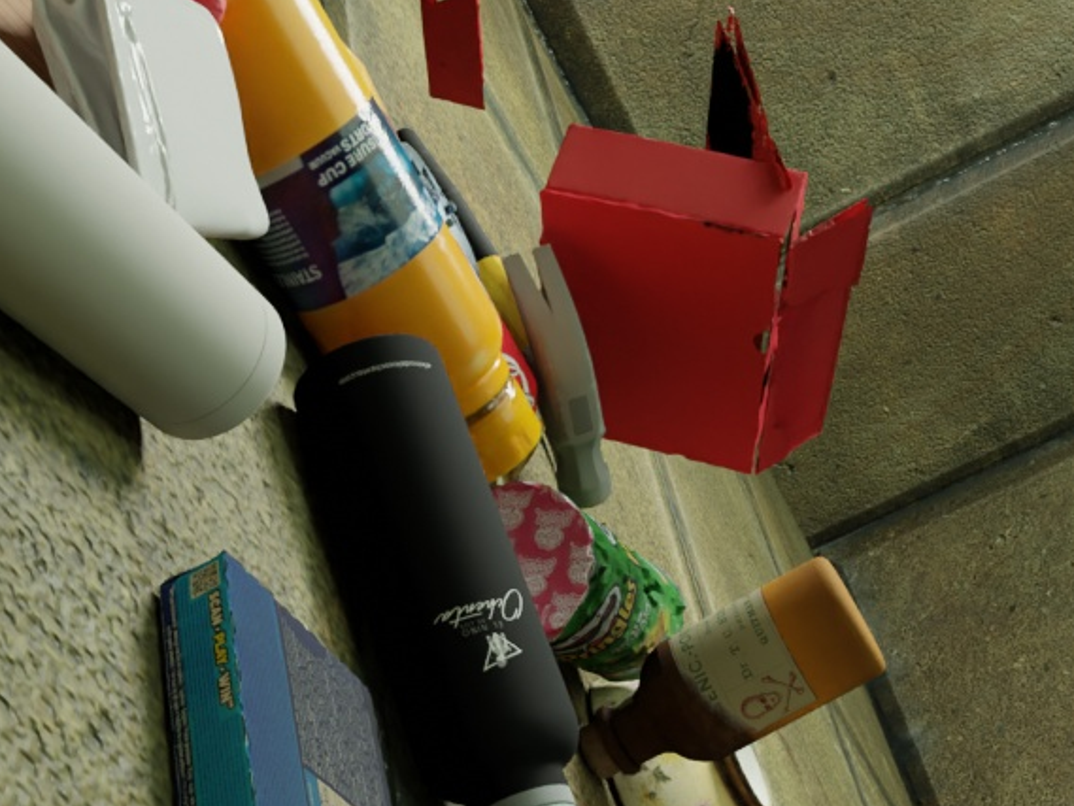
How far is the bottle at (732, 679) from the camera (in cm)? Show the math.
Opposite edges: (584, 758), (859, 610)
True span parallel to the image plane ≈ 15.9 cm
Span in the image = √((859 - 584)² + (758 - 610)²) = 312 px
Focal length ≈ 1730 px
Distance = focal length · true span / span in the image = 1730 · 15.9 / 312 = 88.2 cm
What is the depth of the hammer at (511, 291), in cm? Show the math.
Opposite edges: (416, 130), (586, 507)
True span parallel to the image plane ≈ 23.4 cm
Span in the image = √((586 - 416)² + (507 - 130)²) = 414 px
Distance = focal length · true span / span in the image = 1730 · 23.4 / 414 = 97.8 cm
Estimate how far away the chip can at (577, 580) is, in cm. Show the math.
Opposite edges: (492, 488), (671, 634)
True span parallel to the image plane ≈ 11.5 cm
Span in the image = √((671 - 492)² + (634 - 488)²) = 231 px
Distance = focal length · true span / span in the image = 1730 · 11.5 / 231 = 86.1 cm
